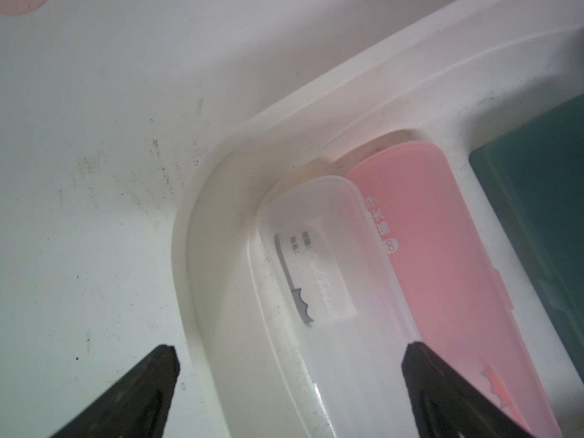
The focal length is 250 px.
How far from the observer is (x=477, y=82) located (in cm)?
16.6

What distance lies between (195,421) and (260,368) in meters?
0.068

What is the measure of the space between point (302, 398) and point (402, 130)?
201mm

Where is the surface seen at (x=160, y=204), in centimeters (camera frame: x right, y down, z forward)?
(-10.7, -1.1, 20.0)

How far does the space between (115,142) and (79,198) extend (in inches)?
2.17

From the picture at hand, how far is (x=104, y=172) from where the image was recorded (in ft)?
0.675

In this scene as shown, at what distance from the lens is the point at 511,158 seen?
0.156 meters

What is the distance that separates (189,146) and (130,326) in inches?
5.78

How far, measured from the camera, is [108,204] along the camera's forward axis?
20.5 cm

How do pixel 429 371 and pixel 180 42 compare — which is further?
pixel 180 42

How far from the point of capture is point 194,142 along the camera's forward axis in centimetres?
19.8

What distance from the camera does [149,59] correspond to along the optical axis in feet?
0.662

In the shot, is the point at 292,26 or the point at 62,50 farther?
the point at 62,50

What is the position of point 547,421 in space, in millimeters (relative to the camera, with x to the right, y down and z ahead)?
(169, 125, 163)

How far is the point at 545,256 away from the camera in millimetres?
153

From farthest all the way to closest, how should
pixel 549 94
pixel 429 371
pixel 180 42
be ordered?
pixel 180 42 > pixel 549 94 > pixel 429 371

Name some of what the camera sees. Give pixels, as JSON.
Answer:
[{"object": "storage box", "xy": [192, 243]}]

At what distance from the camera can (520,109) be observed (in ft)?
0.535
